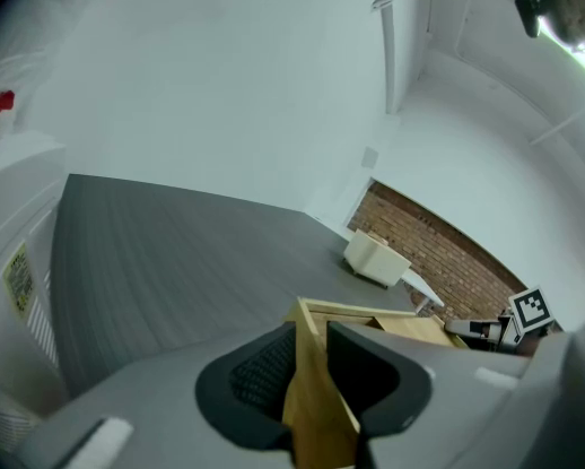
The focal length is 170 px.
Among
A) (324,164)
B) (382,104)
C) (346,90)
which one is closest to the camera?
(346,90)

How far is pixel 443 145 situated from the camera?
137.3cm

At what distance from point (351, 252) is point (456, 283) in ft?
6.56

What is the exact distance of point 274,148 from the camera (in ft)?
2.28

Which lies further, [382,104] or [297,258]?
[382,104]

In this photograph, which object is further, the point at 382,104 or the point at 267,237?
the point at 382,104

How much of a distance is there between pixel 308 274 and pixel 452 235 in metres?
2.09

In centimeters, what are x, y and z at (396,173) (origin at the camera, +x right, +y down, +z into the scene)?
(114.7, -70.0, 164.6)

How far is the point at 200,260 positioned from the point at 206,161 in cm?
38.9

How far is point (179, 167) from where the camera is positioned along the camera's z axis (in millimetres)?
436

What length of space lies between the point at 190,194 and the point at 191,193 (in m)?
0.01

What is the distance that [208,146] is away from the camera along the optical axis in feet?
1.54

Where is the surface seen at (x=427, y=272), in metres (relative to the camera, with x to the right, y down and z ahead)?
(1.580, 0.441, 1.616)

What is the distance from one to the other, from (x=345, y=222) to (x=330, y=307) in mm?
1915

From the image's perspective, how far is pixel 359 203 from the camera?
1.99m

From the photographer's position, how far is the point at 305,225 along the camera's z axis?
849 mm

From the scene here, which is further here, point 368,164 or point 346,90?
point 368,164

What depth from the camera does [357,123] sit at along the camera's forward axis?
1.14 m

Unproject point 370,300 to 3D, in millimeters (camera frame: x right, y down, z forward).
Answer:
(212, 179, 414)

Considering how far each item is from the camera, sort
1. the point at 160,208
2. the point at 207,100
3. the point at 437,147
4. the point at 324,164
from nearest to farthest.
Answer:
the point at 160,208 < the point at 207,100 < the point at 324,164 < the point at 437,147

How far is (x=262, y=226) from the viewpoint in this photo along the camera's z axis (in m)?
0.53

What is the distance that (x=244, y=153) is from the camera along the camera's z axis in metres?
0.59

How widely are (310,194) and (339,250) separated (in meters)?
0.60
